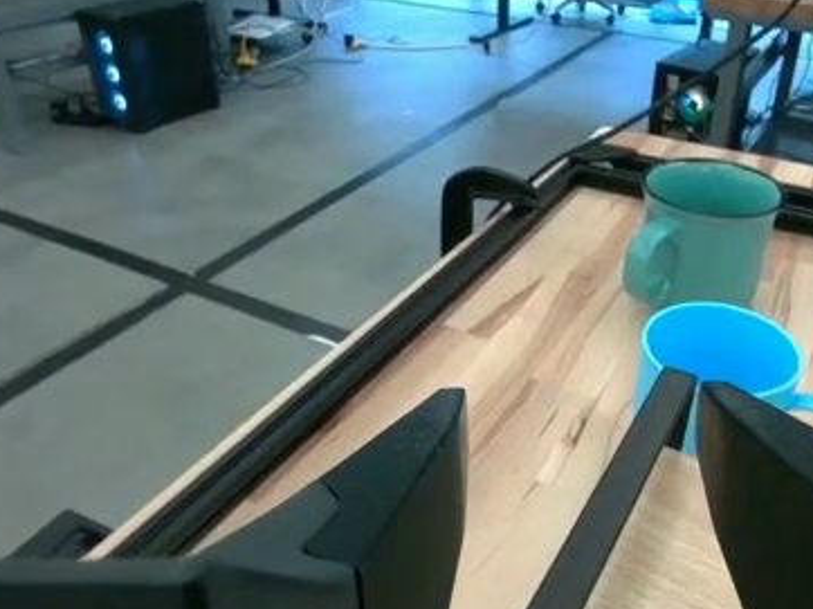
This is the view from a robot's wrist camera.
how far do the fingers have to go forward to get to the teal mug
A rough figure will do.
approximately 42 cm
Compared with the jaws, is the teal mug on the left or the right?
right
